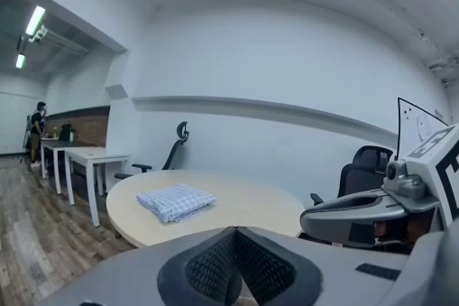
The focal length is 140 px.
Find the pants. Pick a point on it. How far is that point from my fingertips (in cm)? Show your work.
Where the fingertips would meet: at (244, 222), depth ≈ 11.0 cm
Pants: at (177, 200), depth ≈ 41.7 cm
Forward = object depth − fingertip depth = 41.7 − 11.0 = 30.7 cm
Right of the fingertips ≈ -19.8 cm
Down from the fingertips ≈ 8.2 cm
Total distance = √(forward² + right² + down²) = √(30.7² + (-19.8)² + 8.2²) = 37.4 cm
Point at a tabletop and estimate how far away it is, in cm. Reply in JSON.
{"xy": [256, 200], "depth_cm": 65.5}
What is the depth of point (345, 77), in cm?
115.2
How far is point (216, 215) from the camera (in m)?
0.46
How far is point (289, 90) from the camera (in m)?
1.25
